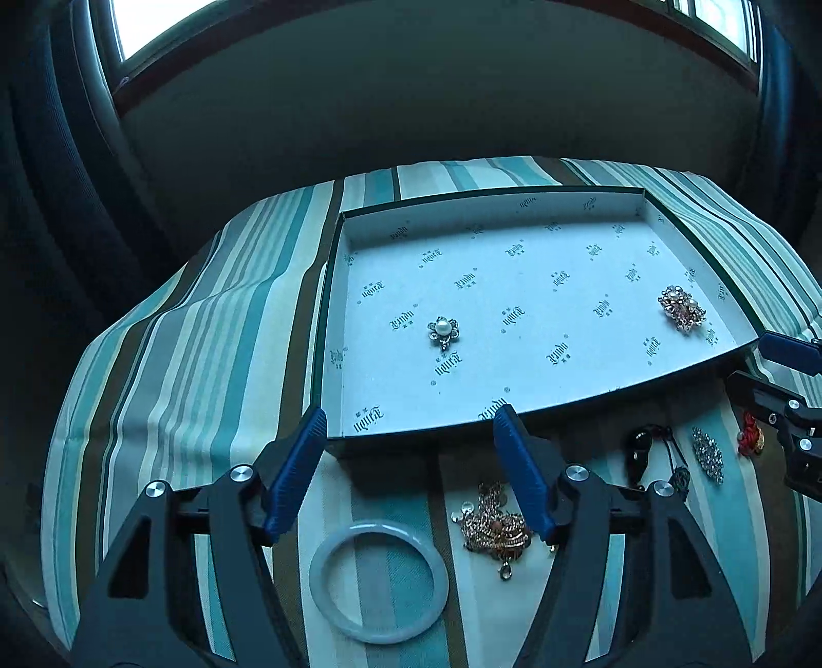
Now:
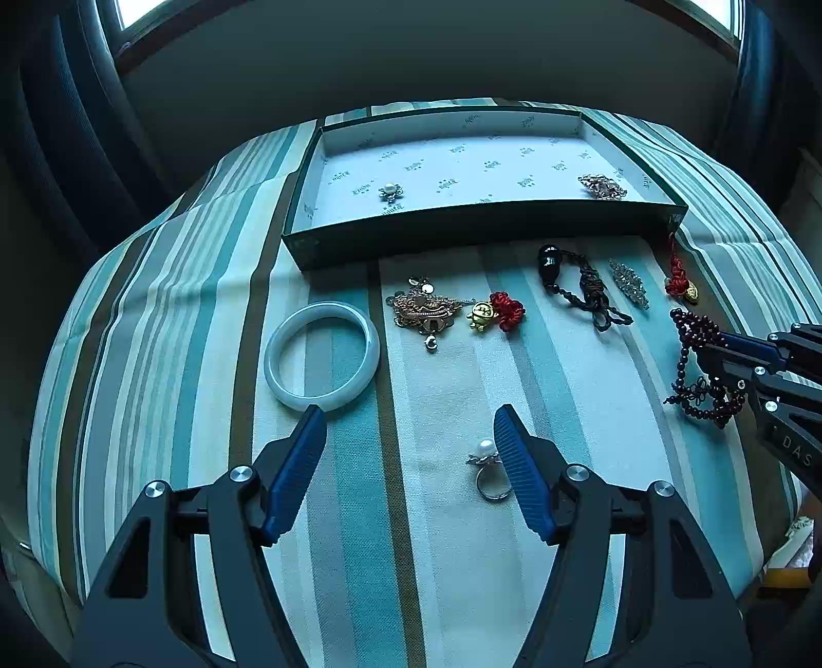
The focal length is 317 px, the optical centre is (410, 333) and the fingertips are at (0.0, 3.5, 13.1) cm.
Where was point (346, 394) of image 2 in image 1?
[412, 632]
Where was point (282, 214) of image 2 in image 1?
[302, 345]
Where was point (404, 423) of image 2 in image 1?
[476, 659]
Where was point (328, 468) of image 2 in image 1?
out of view
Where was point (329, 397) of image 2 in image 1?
[393, 635]
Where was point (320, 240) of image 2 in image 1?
[362, 443]
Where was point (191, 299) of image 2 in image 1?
[200, 461]
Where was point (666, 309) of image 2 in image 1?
[736, 471]
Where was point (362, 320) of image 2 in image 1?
[425, 549]
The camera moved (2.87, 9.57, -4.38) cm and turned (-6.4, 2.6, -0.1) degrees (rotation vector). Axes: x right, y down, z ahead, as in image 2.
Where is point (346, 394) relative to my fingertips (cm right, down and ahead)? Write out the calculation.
In image 1: (412, 632)
Lens distortion: too large to triangulate
Depth by eye ~ 15.4 cm
Right of the camera ~ -3.2 cm
Down from the camera ~ 3.1 cm
From the fingertips = (right, down, depth) - fingertips = (-3.2, 3.1, 15.4) - (0.0, 3.5, 13.1) = (-3.2, -0.4, 2.3) cm
Between the fingers? no
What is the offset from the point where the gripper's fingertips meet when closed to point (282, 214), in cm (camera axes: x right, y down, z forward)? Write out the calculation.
In image 1: (302, 345)
Lens distortion: too large to triangulate
Depth by eye ~ 26.3 cm
Right of the camera ~ -11.9 cm
Down from the camera ~ -11.1 cm
From the fingertips = (right, down, depth) - fingertips = (-11.9, -11.1, 26.3) - (0.0, 3.5, 13.1) = (-11.9, -14.6, 13.2) cm
Between the fingers? no
